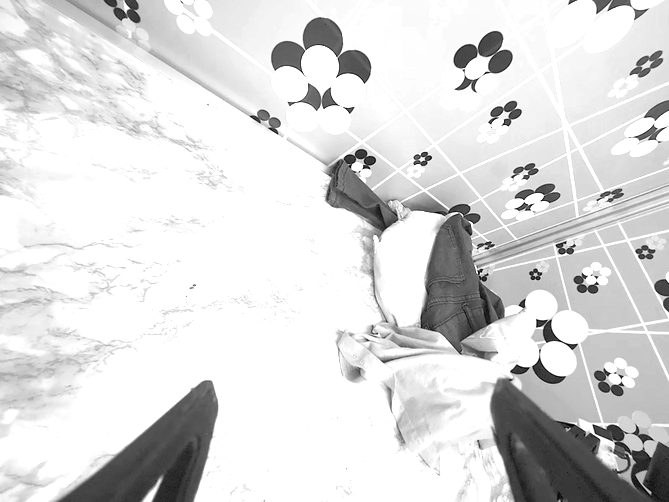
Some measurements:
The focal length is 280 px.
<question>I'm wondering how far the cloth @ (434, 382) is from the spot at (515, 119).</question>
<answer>445 mm</answer>
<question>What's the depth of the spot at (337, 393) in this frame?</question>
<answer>404 mm</answer>
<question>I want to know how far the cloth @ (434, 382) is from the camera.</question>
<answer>435 mm</answer>
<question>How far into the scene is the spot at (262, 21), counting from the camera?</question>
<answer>359 mm</answer>
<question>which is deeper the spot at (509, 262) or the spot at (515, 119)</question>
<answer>the spot at (509, 262)</answer>
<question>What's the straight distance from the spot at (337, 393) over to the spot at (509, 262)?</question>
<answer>720 mm</answer>
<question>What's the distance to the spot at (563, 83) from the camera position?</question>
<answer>408 mm</answer>
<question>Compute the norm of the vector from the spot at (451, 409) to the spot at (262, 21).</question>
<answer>585 mm</answer>
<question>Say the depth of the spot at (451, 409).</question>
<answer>435 mm</answer>
